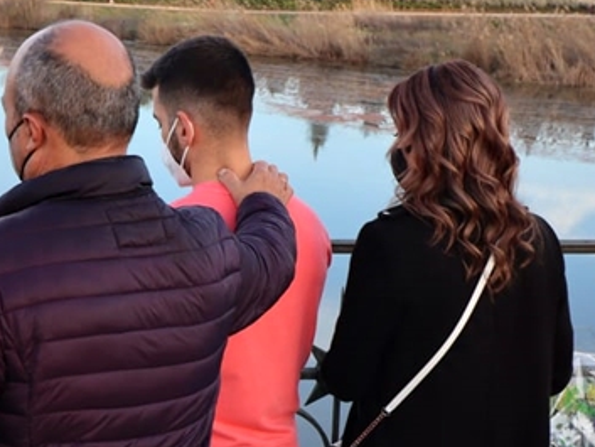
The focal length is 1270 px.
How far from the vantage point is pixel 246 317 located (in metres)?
1.66

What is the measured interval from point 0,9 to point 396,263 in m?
37.3

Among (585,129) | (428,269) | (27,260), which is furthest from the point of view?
(585,129)

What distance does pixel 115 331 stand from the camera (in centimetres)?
143

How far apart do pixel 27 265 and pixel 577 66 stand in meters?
25.3

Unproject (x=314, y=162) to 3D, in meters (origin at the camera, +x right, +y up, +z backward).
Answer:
(0.25, 0.91, -18.99)

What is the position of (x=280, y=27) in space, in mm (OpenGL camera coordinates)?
(-410, 4707, -30536)

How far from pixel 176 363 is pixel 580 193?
1764 cm

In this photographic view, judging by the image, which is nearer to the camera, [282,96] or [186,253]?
[186,253]

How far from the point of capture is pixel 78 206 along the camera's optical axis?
56.6 inches

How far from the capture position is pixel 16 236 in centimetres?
139

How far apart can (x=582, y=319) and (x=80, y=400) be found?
1049 cm

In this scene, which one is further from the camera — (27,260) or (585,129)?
(585,129)

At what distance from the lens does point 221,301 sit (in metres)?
1.55

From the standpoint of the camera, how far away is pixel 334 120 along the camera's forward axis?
72.7 ft

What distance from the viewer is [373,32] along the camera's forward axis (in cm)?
3139

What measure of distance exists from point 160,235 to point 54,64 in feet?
0.77

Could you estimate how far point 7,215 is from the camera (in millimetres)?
1439

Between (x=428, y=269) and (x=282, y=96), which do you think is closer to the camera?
(x=428, y=269)

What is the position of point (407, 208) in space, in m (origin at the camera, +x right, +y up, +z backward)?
(0.17, 0.02, -1.94)

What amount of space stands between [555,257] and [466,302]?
0.19 meters

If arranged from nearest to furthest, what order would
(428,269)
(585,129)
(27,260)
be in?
1. (27,260)
2. (428,269)
3. (585,129)

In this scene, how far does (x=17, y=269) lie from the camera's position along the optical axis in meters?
1.37
